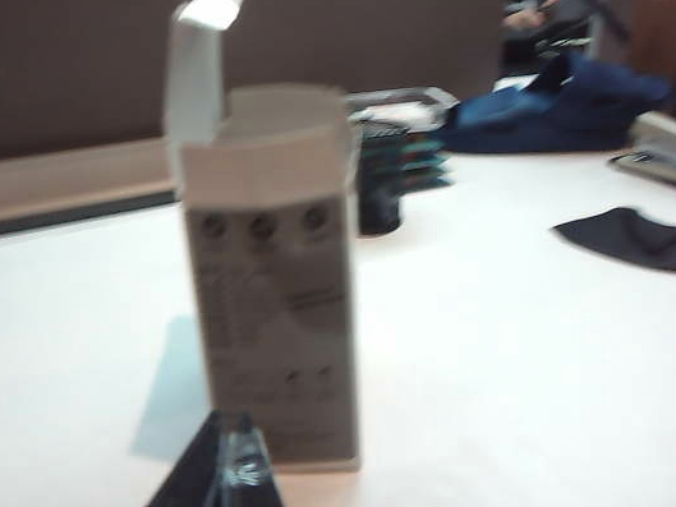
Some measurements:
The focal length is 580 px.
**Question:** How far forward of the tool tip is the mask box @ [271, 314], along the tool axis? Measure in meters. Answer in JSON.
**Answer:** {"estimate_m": 0.152}

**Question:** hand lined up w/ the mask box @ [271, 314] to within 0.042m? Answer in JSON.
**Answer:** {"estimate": false}

